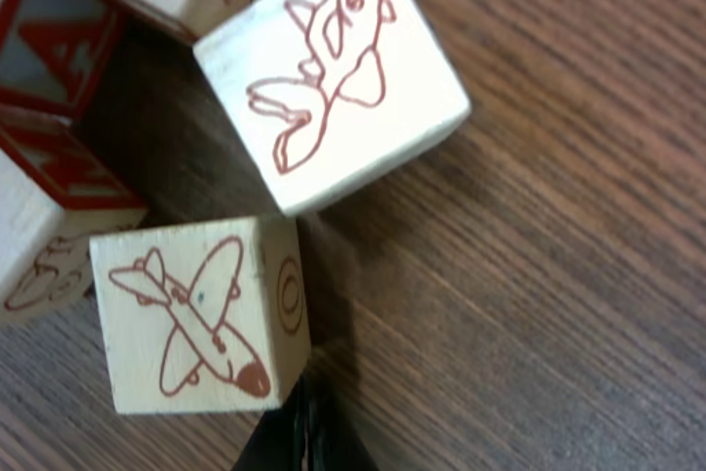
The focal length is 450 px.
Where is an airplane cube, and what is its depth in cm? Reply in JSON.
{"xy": [197, 281], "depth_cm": 6.9}
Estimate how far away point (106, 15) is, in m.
0.091
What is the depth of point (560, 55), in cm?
8.5
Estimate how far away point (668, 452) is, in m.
0.088
